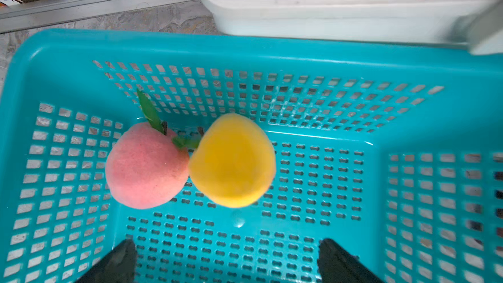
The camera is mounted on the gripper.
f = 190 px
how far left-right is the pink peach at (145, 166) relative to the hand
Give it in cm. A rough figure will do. Measured left/right from the fingertips, the pink peach at (145, 166) sits 7 centimetres to the left.
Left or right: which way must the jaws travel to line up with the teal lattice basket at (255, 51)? To bring the tool in line with the teal lattice basket at (255, 51), nudge it right.
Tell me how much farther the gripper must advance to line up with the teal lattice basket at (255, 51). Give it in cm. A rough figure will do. In the pointing direction, the distance still to close between the jaws and the teal lattice basket at (255, 51) is 7 centimetres.
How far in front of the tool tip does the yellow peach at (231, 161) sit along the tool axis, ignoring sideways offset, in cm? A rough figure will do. To be level with the yellow peach at (231, 161), the gripper must still advance 5 centimetres.
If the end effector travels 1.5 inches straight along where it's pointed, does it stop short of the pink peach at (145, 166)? Yes
